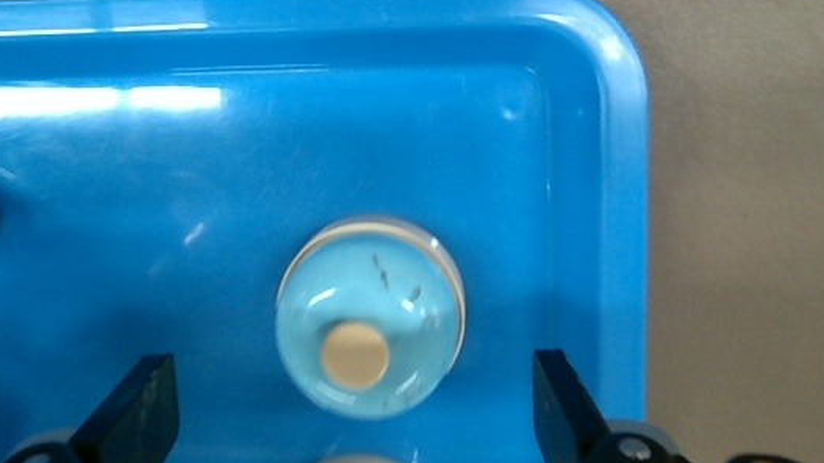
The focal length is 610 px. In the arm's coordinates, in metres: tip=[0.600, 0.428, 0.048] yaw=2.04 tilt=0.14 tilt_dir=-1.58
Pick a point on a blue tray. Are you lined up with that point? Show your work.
Blue tray: at (160, 143)
Spot straight below the gripper: (362, 344)
Offset right in the picture ≈ -0.079 m
Offset up in the picture ≈ 0.058 m
Picture right, in the arm's axes = (cos(yaw), sin(yaw)) = (cos(2.04), sin(2.04)) = (-0.452, 0.892)
Picture up, in the arm's axes = (-sin(yaw), cos(yaw)) = (-0.892, -0.452)
Move = offset right × picture right + offset up × picture up = -0.079 × (-0.452, 0.892) + 0.058 × (-0.892, -0.452) = (-0.016, -0.097) m
New position = tip + move = (0.600, 0.428) + (-0.016, -0.097) = (0.584, 0.331) m
Distance to move = √((-0.016)² + (-0.097)²) = 0.098 m
Lined up (within 0.02 m)? 0.098 ≥ 0.02, so no
